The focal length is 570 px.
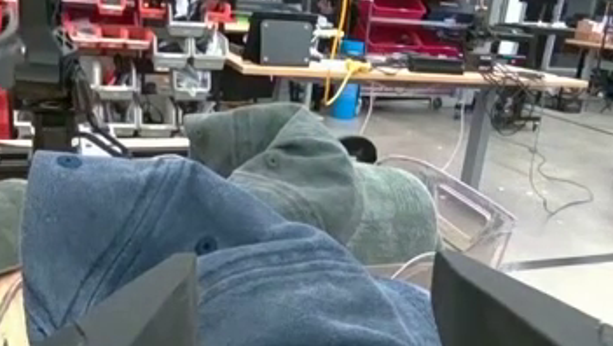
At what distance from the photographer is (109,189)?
0.211 meters

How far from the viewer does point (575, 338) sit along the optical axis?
0.072 meters

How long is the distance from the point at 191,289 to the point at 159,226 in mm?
129

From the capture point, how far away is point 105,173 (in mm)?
213

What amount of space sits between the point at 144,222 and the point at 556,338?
17.5 cm

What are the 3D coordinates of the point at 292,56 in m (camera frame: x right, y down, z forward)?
(-0.070, -0.527, 2.574)

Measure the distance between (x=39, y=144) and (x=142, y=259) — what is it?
0.540 metres

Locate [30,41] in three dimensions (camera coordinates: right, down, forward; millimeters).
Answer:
(-315, -151, 618)

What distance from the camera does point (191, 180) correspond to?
0.739 ft

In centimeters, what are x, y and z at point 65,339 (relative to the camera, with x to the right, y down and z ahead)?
(-3.0, 2.1, 6.8)

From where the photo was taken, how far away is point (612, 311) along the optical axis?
234.9cm

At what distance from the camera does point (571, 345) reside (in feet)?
0.228

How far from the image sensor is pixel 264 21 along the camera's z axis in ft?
8.165

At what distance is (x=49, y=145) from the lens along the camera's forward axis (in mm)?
675

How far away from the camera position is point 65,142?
675mm
